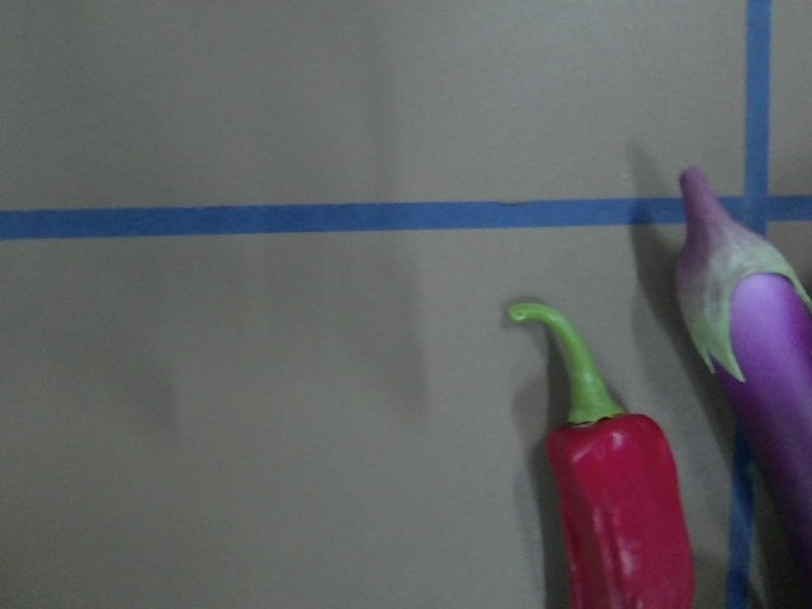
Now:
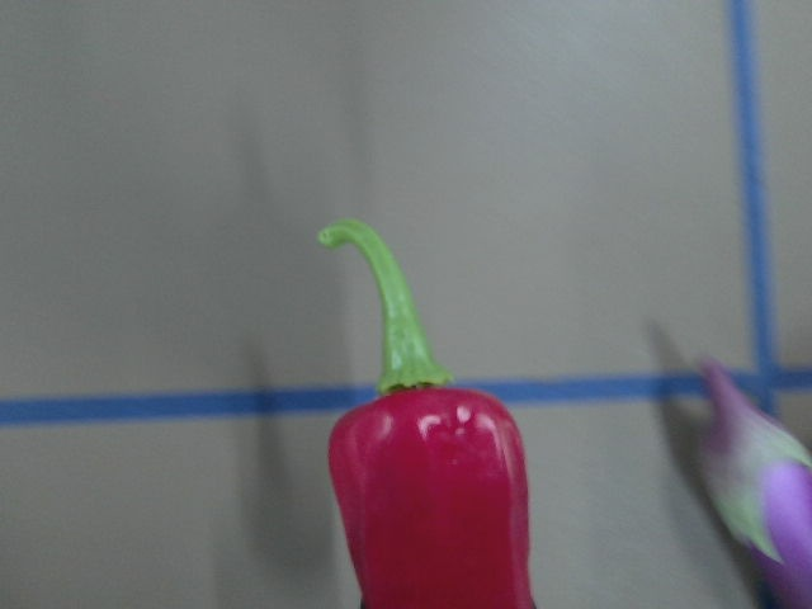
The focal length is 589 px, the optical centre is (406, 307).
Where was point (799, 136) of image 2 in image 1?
out of view
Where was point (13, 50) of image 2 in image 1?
out of view
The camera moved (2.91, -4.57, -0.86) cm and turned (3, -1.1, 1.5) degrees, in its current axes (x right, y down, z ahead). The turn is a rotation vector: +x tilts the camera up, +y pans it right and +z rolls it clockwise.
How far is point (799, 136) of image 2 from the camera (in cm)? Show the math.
Match in image 1: out of view, so can't triangulate
Estimated depth ≈ 24.6 cm
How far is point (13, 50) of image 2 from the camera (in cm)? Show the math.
Match in image 1: out of view, so can't triangulate
Estimated depth ≈ 21.7 cm
